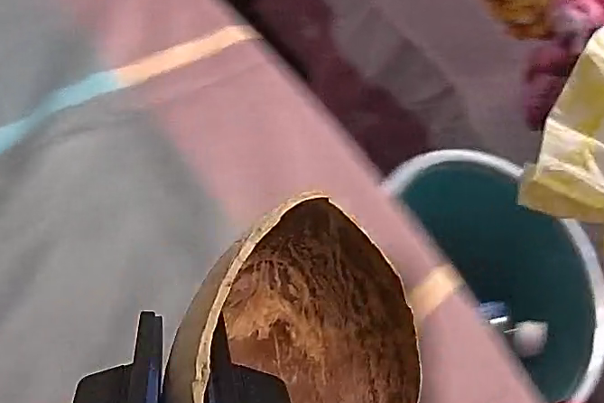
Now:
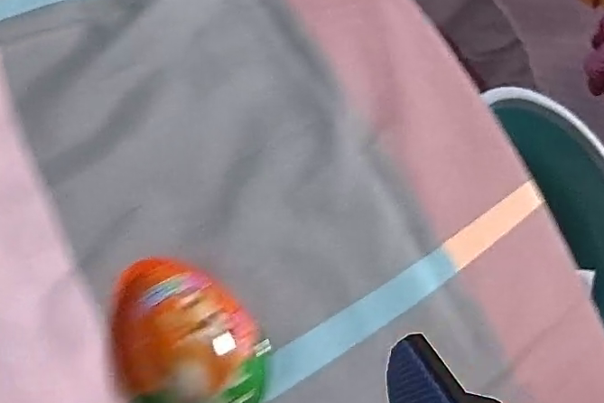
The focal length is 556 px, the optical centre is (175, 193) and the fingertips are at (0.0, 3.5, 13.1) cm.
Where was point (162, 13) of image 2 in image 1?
[47, 170]
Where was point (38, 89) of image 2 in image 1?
out of view
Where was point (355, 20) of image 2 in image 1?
[240, 136]
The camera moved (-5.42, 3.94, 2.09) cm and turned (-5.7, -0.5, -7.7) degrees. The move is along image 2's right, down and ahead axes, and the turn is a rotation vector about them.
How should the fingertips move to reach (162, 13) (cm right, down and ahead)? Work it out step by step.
Same point in image 1: (47, 170)
Lens distortion: small
Without the rotation = (47, 170) rotated by (5.7, 0.5, 7.7) degrees = (59, 98)
Parallax in x = 59 - 162 = -103 px
Pixels from centre = 59 - 175 = -116 px
Depth = (focal length * move right - pixels from centre * move ahead) / parallax = (556 * (-5.42) - (-116) * 2.09) / (-103) = (-3013.52 - (-242.44)) / (-103) = -2771.08 / (-103) = 26.9 cm
Right of the camera ~ -0.7 cm
Down from the camera ~ -9.1 cm
Offset = (right, down, depth) - fingertips = (-0.7, -9.1, 26.9) - (0.0, 3.5, 13.1) = (-0.7, -12.6, 13.8) cm
Is that point where the fingertips would close? no
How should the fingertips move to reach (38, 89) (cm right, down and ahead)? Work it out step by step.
Same point in image 1: out of view, so can't triangulate
Estimated depth ~ 23.3 cm
Right of the camera ~ -5.9 cm
Down from the camera ~ -4.5 cm
Offset = (right, down, depth) - fingertips = (-5.9, -4.5, 23.3) - (0.0, 3.5, 13.1) = (-5.9, -8.0, 10.2) cm
Is that point where the fingertips would close? no
